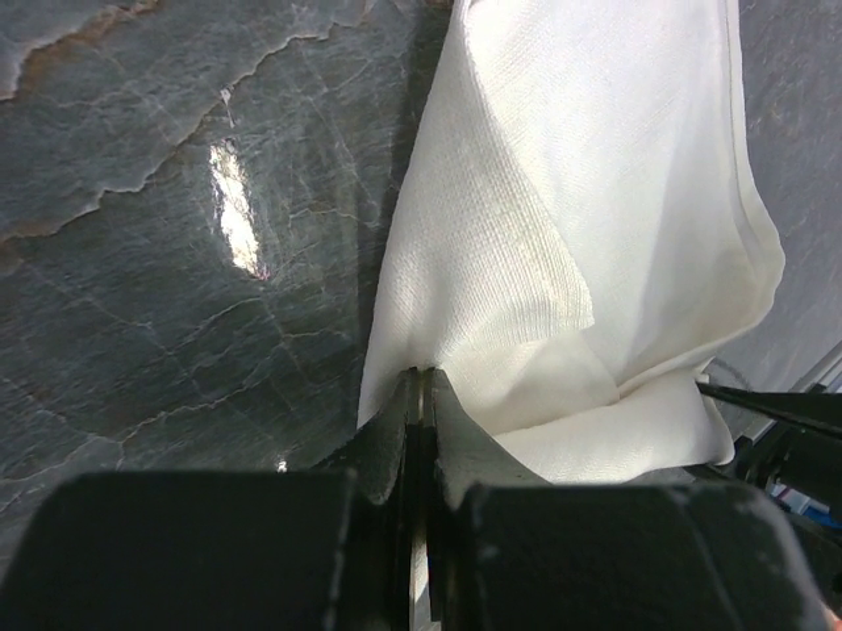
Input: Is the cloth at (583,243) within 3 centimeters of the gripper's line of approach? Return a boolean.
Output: false
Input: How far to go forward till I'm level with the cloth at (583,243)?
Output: around 2.3 inches
